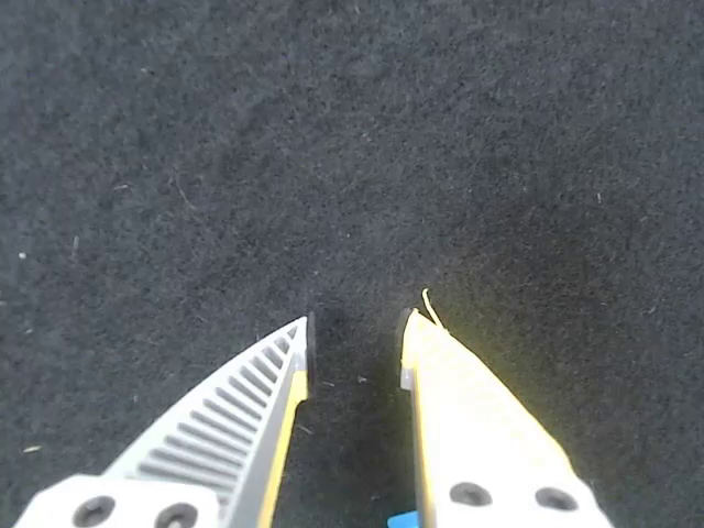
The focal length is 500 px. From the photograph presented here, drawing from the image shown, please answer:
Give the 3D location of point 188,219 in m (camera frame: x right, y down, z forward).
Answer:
(-0.037, -0.009, 0.122)

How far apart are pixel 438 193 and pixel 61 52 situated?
9.6 cm

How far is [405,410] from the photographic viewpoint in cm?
13.5

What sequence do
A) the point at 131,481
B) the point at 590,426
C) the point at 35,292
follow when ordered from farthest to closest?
the point at 590,426
the point at 35,292
the point at 131,481

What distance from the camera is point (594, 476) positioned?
0.148m

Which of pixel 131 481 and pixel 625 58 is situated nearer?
pixel 131 481

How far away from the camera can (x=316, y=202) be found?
0.126 metres

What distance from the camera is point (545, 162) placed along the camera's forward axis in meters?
0.136

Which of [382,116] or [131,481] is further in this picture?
[382,116]

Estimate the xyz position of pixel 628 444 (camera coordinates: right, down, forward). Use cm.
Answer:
(8.6, 5.5, 14.9)

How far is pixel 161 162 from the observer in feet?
0.393

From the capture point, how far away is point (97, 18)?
0.114 m

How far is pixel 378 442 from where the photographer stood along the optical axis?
135mm

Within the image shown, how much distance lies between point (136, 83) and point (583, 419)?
149mm

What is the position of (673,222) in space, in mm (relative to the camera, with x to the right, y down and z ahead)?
(96, -10, 144)

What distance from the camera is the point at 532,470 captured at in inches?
3.05

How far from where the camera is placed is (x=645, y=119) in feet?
0.458

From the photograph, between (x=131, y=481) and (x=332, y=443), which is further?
(x=332, y=443)

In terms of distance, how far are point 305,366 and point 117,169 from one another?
64mm

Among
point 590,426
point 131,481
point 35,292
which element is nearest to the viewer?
point 131,481

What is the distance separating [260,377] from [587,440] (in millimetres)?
104

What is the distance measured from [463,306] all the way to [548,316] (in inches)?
1.00

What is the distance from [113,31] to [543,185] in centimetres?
11.4
